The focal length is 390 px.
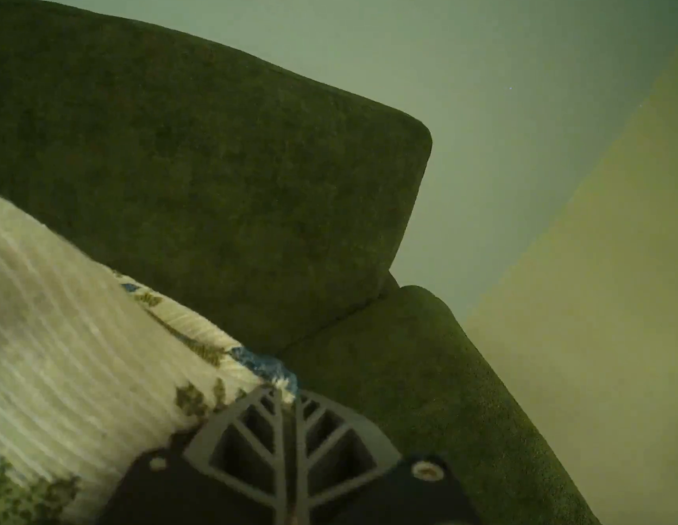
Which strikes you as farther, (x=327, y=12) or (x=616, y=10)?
(x=616, y=10)

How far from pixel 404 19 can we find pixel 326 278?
603 mm

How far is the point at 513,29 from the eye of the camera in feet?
2.893

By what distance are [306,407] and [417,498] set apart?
48 millimetres

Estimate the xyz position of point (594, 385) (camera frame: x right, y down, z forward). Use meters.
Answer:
(0.837, 0.391, 1.191)

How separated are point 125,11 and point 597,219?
144.5cm

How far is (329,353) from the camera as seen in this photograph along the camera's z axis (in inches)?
21.46

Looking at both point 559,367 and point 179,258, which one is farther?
point 559,367

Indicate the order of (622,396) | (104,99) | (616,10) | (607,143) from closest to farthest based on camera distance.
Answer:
(104,99), (616,10), (622,396), (607,143)

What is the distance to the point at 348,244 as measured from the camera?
588 mm

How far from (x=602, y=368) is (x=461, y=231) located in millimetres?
630

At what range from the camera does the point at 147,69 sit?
41.0 cm

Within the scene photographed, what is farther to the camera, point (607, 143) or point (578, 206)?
point (578, 206)

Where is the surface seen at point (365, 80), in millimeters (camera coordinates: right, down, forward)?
(64, -411, 863)

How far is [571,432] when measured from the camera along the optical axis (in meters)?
1.226

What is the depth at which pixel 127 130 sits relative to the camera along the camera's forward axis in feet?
1.347

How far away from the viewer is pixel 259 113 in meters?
0.483

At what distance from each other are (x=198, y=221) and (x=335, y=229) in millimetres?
200

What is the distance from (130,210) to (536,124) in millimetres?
1107

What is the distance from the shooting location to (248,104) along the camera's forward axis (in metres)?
0.475

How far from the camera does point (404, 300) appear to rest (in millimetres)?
566

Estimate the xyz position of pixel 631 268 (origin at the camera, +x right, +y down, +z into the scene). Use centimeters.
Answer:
(91.9, 1.3, 115.4)

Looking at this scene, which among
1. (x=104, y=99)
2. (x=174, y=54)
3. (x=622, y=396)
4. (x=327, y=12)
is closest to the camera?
(x=104, y=99)
